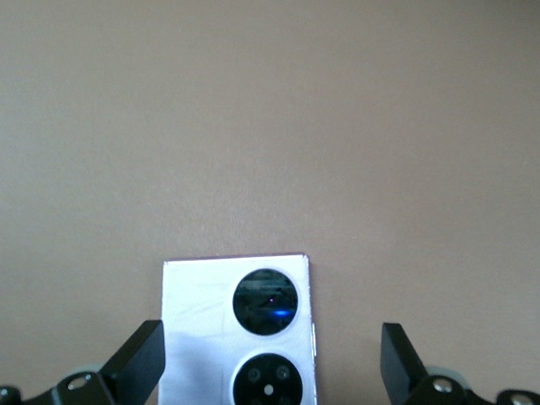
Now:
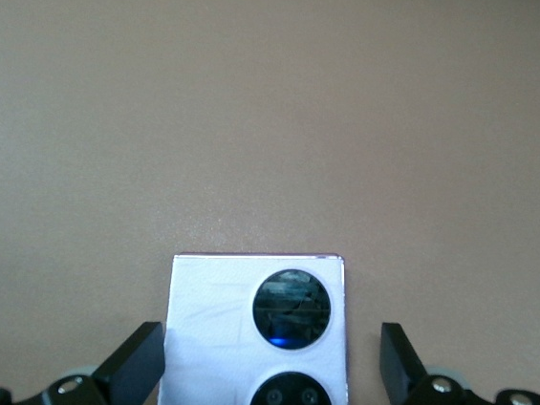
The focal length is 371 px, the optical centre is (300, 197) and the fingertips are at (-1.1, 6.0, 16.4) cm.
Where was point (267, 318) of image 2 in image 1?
[245, 310]
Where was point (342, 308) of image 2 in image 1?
[308, 298]
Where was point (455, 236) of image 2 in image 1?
[407, 229]
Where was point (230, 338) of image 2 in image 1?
[215, 329]
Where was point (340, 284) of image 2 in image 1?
[306, 278]
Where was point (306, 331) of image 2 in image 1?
[278, 320]
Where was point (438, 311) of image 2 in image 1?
[392, 296]
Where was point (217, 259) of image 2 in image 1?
[201, 263]
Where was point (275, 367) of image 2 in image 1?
[254, 350]
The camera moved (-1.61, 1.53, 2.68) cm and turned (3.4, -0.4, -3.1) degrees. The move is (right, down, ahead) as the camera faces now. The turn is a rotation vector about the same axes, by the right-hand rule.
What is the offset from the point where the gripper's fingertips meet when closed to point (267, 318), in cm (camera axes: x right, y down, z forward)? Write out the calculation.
Match in image 1: (245, 310)
Lens distortion: small
Without the rotation = (245, 310) rotated by (-3.4, 0.4, 3.1) degrees = (240, 331)
Parallax in x = 240 − 267 = -27 px
Pixels from centre = 240 − 300 = -60 px
Depth = (focal length × move right − pixels from centre × move ahead) / parallax = (371 × (-1.61) − (-60) × 2.68) / (-27) = (-597.31 − (-160.8)) / (-27) = -436.51 / (-27) = 16.2 cm
Right of the camera = (x − centre x) × depth / focal length = (267 − 300) × 16.2 / 371 = -1.4 cm
Down from the camera = (y − centre y) × depth / focal length = (318 − 197) × 16.2 / 371 = 5.3 cm
From the fingertips = (right, down, depth) − fingertips = (-1.4, 5.3, 16.2) − (-1.1, 6.0, 16.4) = (-0.3, -0.7, -0.2) cm
Between the fingers? yes
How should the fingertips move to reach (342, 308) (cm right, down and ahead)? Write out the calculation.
Match in image 1: (308, 298)
Lens distortion: small
Without the rotation = (308, 298) rotated by (-3.4, 0.4, 3.1) degrees = (305, 322)
Parallax in x = 305 − 342 = -37 px
Pixels from centre = 305 − 300 = 5 px
Depth = (focal length × move right − pixels from centre × move ahead) / parallax = (371 × (-1.61) − 5 × 2.68) / (-37) = (-597.31 − 13.4) / (-37) = -610.71 / (-37) = 16.5 cm
Right of the camera = (x − centre x) × depth / focal length = (342 − 300) × 16.5 / 371 = 1.9 cm
Down from the camera = (y − centre y) × depth / focal length = (308 − 197) × 16.5 / 371 = 4.9 cm
From the fingertips = (right, down, depth) − fingertips = (1.9, 4.9, 16.5) − (-1.1, 6.0, 16.4) = (3.0, -1.1, 0.1) cm
Between the fingers? maybe
